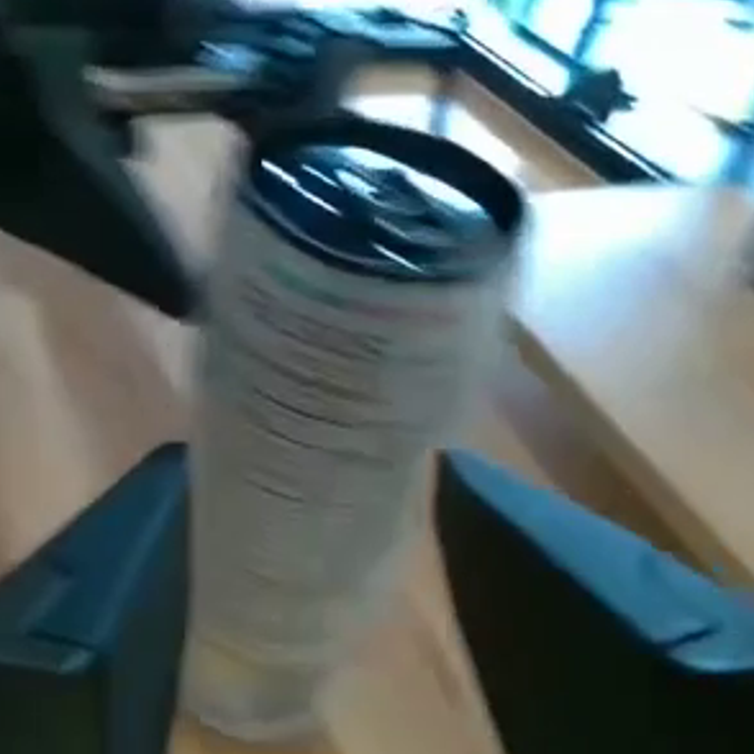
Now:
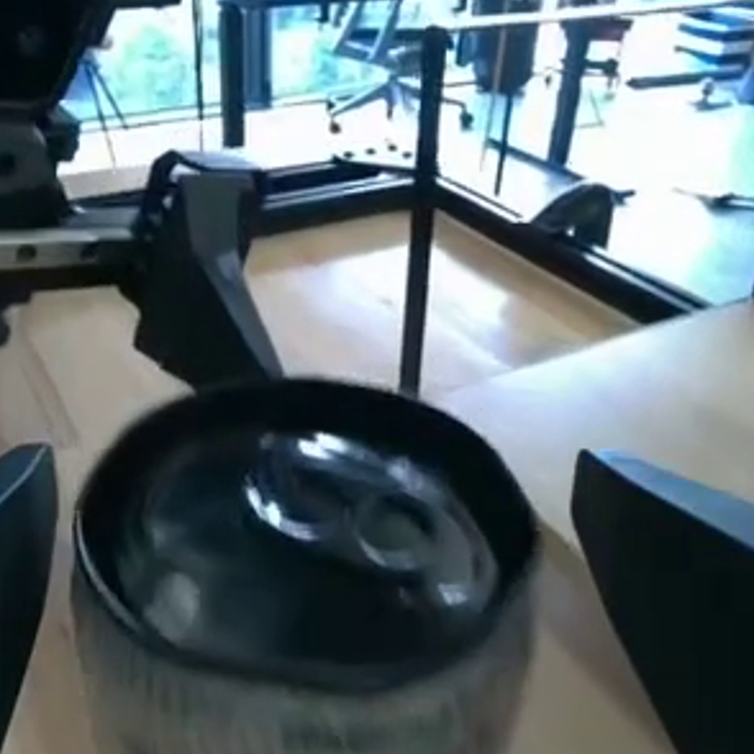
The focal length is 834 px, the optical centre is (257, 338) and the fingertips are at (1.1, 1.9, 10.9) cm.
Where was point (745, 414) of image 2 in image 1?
[691, 265]
